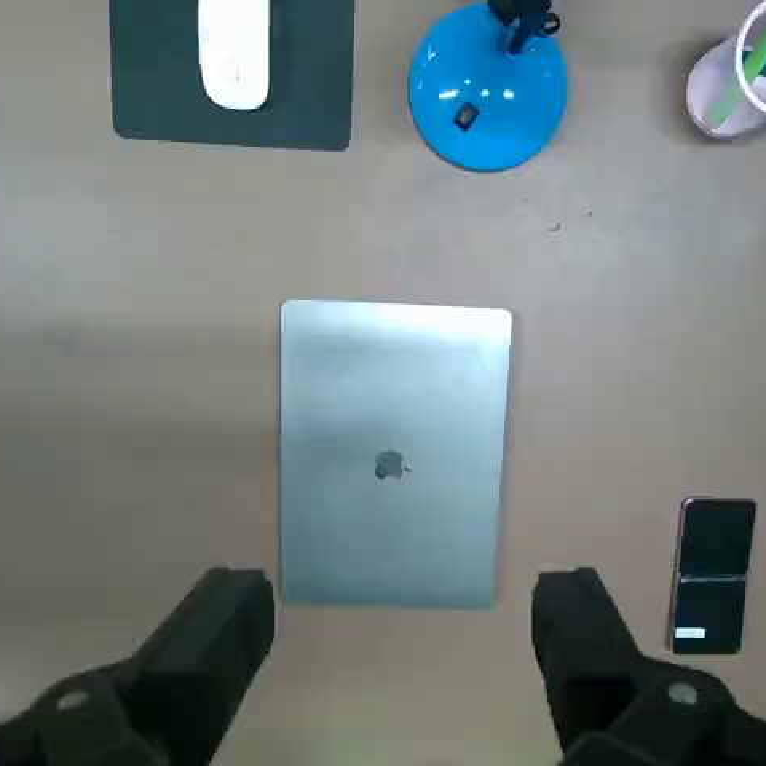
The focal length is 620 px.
Is the closed silver laptop near [394, 454]'s center x pixel coordinate less than the black phone near [717, 572]'s? Return JSON.
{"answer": "yes"}

After rotating the image a quarter turn to the right, would the black phone near [717, 572] sit above or below the closed silver laptop near [394, 454]? Return JSON.
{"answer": "below"}

